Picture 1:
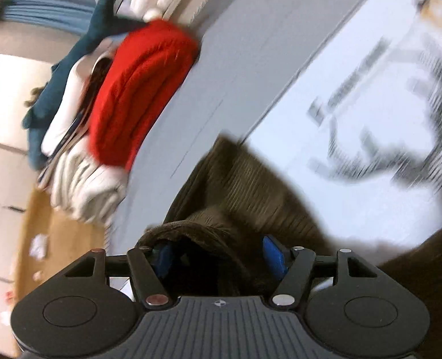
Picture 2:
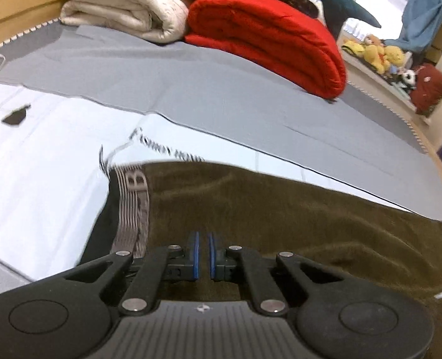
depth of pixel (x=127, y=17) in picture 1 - 57 cm
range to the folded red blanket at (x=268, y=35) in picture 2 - 58 cm
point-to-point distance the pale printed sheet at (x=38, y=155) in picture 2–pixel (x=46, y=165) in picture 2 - 3 cm
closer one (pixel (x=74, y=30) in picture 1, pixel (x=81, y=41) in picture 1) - Pixel (x=81, y=41) in picture 1
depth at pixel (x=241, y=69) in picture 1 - 35 cm
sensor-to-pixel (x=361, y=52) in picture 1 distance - 16 cm
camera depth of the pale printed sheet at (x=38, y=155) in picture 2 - 27 cm
